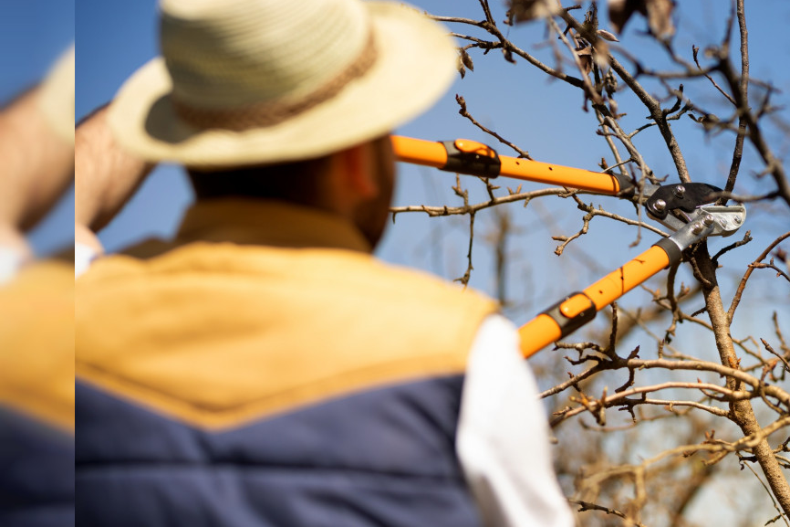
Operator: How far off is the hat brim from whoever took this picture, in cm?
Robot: 88.6
